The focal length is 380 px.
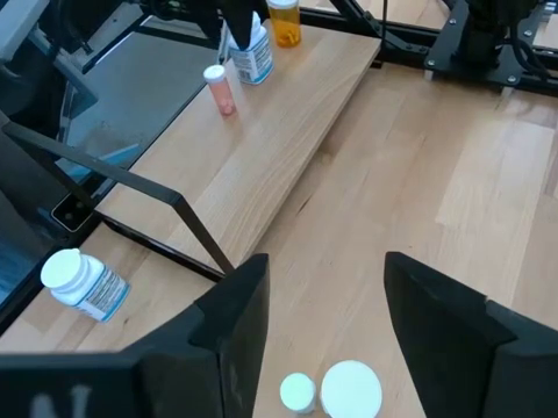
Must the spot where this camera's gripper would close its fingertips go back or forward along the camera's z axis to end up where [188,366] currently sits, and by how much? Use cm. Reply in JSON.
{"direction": "back", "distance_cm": 6.3}

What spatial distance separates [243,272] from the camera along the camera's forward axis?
90 mm

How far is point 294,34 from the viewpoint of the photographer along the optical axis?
0.550 metres

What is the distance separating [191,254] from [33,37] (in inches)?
42.09

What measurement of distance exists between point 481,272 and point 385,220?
0.371ft

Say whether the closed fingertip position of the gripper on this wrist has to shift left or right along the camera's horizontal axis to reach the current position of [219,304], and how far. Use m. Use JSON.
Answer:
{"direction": "left", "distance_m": 0.027}

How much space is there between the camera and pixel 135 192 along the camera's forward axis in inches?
17.88

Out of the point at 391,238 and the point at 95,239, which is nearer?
the point at 391,238

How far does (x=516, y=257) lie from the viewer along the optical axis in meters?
0.376

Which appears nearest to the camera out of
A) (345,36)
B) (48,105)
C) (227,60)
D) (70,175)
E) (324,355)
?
(324,355)

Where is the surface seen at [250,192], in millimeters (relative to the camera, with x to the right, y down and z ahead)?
(-31, -19, 424)

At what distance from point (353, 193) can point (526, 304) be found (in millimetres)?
212

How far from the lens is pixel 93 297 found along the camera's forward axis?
0.383 m

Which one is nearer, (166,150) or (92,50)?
(166,150)

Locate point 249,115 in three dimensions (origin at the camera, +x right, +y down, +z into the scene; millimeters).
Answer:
(-38, -123, 496)

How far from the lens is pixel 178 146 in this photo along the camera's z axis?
0.486 meters

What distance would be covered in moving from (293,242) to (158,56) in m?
2.154

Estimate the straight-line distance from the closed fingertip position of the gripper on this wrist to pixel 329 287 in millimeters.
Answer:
296

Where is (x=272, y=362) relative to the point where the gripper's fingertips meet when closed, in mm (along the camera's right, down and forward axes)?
(-21, 131, 254)

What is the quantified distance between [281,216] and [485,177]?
0.247 metres

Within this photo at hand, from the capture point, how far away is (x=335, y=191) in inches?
18.12

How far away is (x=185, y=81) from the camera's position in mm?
2041

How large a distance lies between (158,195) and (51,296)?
28.1 centimetres

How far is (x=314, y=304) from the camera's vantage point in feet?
1.270

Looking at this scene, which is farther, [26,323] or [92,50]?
[92,50]

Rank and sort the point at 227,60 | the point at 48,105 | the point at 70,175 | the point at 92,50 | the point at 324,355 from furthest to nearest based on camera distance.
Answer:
the point at 92,50
the point at 48,105
the point at 227,60
the point at 70,175
the point at 324,355

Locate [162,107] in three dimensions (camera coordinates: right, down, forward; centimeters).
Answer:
(-59.7, -52.3, 195.1)
